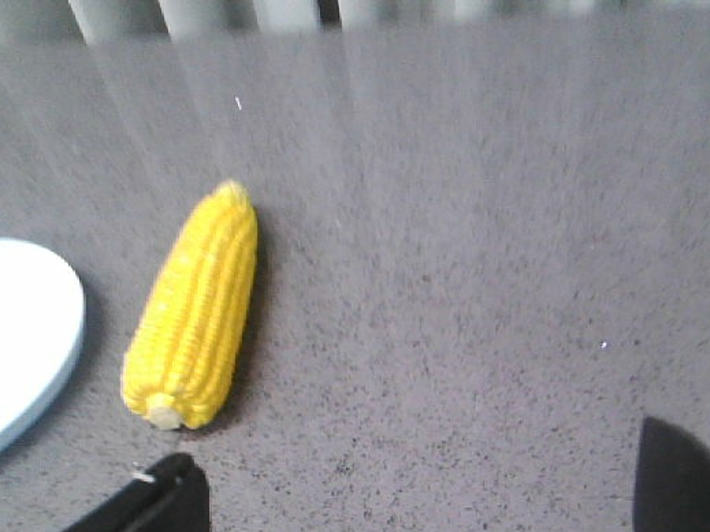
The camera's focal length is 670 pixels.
Q: Suppose a toy car drives from the corn at (178, 365) straight to the photo's right side. Does it have to cross the middle of the photo?
A: Yes.
Q: If the camera were rotated 180 degrees about its viewing axis, would the corn at (178, 365) appear to the left of the gripper?
A: No.
